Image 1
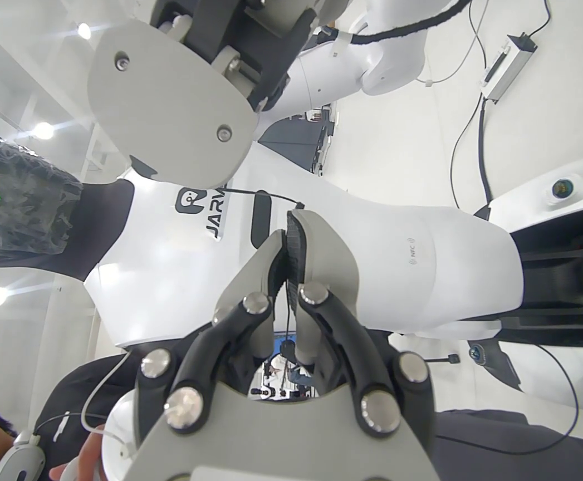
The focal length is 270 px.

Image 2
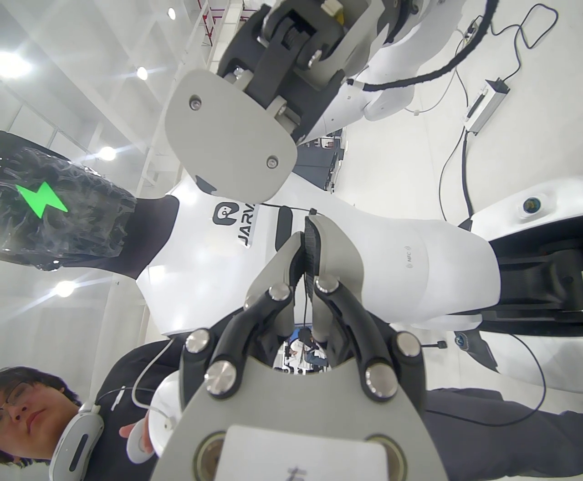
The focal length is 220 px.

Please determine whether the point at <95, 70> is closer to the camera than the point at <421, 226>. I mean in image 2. no
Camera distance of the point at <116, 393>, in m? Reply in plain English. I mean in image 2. The depth is 0.50 metres.
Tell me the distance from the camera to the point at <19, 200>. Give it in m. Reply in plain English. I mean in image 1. It's roughly 0.25 metres from the lens.
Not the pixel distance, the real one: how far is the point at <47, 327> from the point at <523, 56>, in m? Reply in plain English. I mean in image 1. Looks like 5.63 metres.
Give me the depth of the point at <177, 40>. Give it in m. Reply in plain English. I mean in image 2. Approximately 4.11 metres.
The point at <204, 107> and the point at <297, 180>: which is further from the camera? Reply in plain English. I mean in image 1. The point at <297, 180> is further away.
